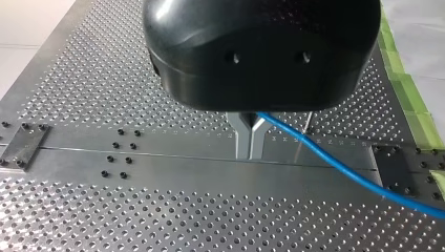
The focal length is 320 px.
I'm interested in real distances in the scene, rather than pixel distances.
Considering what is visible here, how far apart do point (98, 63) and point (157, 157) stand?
11.91 inches

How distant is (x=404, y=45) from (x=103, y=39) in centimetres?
72.7

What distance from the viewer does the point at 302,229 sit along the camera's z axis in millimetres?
465

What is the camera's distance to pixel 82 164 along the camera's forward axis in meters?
0.530

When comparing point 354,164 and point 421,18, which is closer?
point 354,164

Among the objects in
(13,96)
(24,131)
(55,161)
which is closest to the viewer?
(55,161)

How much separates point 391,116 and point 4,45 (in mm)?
864

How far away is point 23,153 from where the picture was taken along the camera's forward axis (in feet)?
1.764

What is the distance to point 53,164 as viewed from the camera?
0.528m

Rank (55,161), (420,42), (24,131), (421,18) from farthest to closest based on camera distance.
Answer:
(421,18) → (420,42) → (24,131) → (55,161)

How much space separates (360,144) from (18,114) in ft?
2.077

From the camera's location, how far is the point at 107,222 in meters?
0.465

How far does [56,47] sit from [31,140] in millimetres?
284

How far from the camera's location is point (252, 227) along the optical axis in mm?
467

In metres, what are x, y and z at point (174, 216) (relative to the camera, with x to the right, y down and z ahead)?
(-0.076, 0.120, 0.473)

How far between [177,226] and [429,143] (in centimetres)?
46.6

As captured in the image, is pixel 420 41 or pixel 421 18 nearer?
pixel 420 41

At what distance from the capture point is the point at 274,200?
1.623 feet

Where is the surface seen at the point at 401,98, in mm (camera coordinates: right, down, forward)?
(356, -75, 651)

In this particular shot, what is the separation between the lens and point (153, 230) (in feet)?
1.503

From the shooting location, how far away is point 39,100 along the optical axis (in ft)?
2.053

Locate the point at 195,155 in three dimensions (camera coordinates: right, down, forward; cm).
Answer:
(-5.2, 3.2, 54.8)

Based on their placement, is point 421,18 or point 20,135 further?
point 421,18
